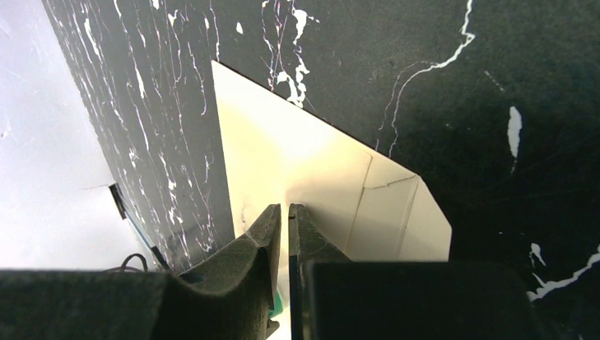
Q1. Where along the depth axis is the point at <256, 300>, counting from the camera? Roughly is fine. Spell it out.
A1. Four inches.

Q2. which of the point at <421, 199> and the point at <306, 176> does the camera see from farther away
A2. The point at <306, 176>.

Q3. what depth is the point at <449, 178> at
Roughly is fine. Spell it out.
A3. Three inches.

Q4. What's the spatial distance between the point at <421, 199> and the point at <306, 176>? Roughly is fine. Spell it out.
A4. Two inches.

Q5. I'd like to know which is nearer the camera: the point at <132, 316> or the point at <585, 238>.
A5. The point at <132, 316>.

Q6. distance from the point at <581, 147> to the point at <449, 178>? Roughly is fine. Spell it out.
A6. One inch.

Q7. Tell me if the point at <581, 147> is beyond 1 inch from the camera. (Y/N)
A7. Y.

